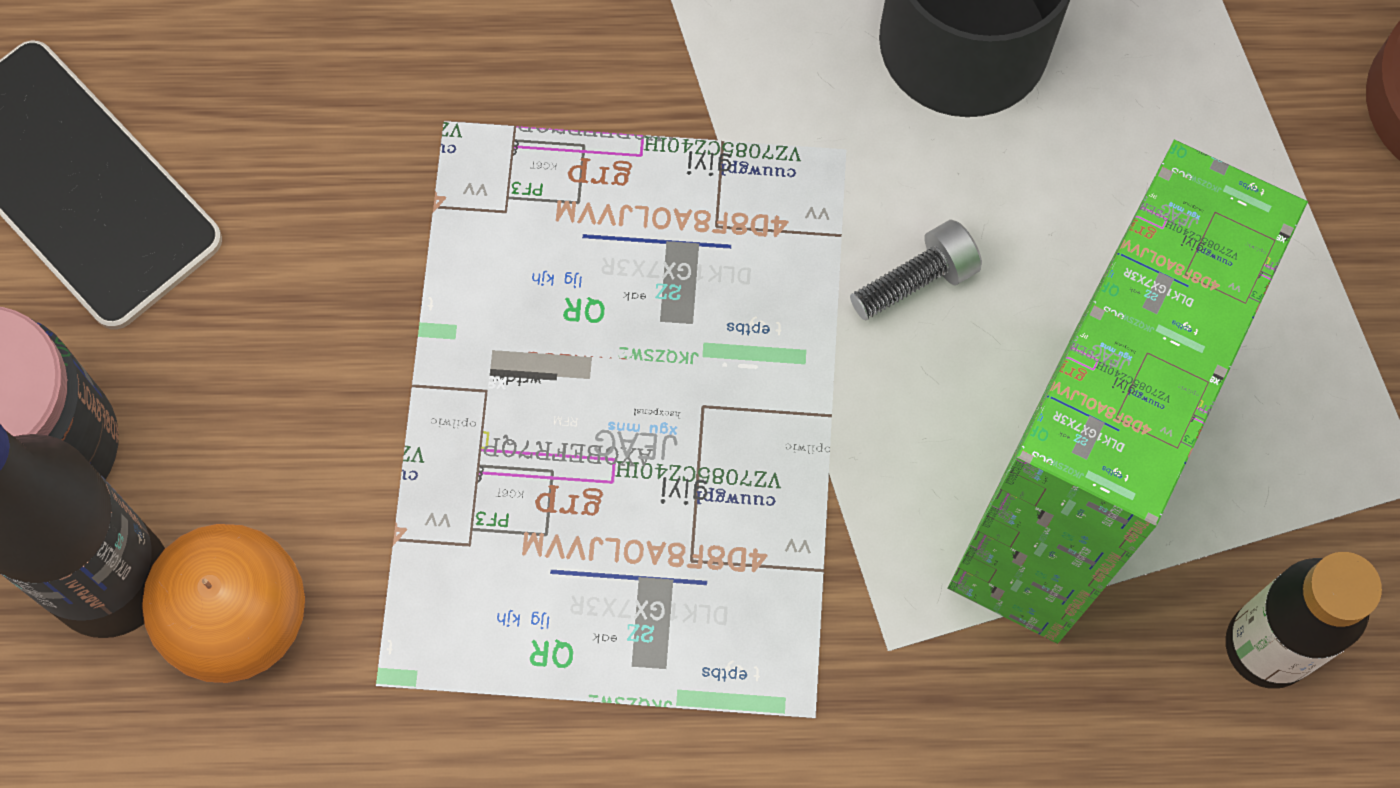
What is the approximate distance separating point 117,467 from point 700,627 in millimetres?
298

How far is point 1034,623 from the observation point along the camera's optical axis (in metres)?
1.018

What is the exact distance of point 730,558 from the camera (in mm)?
1041

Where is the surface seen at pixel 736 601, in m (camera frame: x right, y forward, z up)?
(0.018, 1.035, -0.100)

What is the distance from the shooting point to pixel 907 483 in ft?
3.460

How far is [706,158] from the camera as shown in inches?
43.63

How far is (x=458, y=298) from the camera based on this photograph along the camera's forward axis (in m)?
1.082

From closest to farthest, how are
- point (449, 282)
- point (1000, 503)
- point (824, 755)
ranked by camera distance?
point (1000, 503) → point (824, 755) → point (449, 282)

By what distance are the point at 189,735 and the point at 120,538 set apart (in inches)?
4.74

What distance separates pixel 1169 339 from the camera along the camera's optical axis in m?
0.841

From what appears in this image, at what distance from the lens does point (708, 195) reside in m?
1.102

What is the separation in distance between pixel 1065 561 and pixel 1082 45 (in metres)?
0.341

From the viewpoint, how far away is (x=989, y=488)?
1054mm

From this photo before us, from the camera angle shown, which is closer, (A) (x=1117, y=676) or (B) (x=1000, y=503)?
(B) (x=1000, y=503)

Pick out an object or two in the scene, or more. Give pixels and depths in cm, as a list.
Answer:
- phone [91, 193]: 109.1 cm
- bolt [937, 261]: 107.0 cm

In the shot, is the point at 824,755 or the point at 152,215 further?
the point at 152,215

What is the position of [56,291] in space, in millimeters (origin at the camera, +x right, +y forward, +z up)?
(-326, 1083, 52)

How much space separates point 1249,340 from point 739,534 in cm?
27.8
